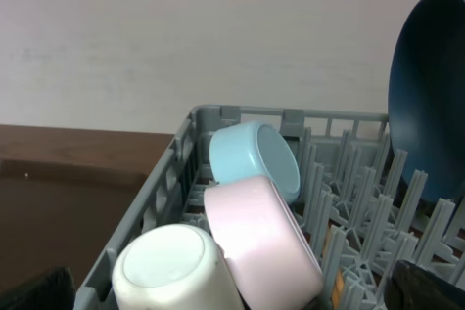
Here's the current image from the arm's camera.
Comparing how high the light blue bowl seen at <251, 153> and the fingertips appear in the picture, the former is higher.
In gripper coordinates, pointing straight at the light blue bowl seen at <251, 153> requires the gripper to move down.
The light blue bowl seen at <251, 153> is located 23 centimeters from the end effector's fingertips.
